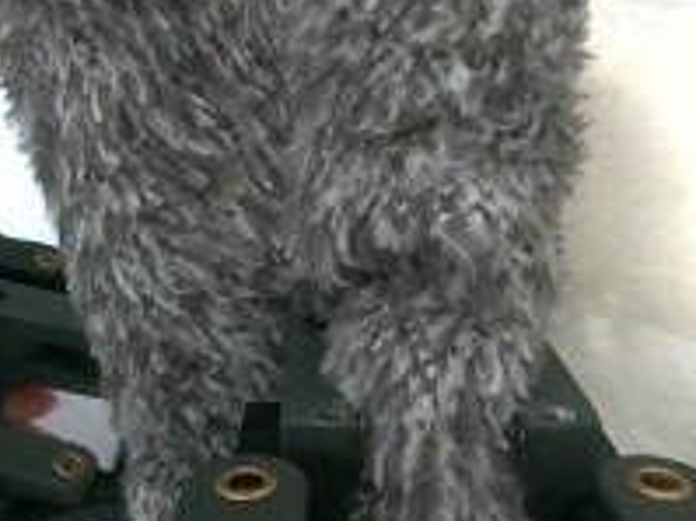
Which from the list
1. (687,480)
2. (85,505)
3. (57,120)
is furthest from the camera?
(85,505)

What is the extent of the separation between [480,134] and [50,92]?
51 millimetres

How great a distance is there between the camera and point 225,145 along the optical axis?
0.094 meters

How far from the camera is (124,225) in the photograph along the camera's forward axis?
9.3 cm

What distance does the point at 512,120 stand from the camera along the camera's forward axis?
0.085m

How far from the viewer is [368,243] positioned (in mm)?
84

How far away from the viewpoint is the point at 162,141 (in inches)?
3.67

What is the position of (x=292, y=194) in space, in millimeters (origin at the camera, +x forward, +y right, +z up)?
(92, -7, 8)

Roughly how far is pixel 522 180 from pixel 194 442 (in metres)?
0.051

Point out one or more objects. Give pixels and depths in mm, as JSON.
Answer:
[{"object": "fuzzy grey cloth", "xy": [306, 124], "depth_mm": 90}]

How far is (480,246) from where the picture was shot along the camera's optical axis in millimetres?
80

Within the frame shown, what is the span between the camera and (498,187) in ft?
0.271

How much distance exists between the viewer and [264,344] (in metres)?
0.095

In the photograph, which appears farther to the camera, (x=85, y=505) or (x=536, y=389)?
(x=85, y=505)

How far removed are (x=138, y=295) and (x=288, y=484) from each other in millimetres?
35

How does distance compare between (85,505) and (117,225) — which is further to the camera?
(85,505)

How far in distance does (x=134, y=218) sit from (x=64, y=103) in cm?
1.6

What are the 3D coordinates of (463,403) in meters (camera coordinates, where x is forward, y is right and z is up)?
(0.077, 0.012, -0.015)
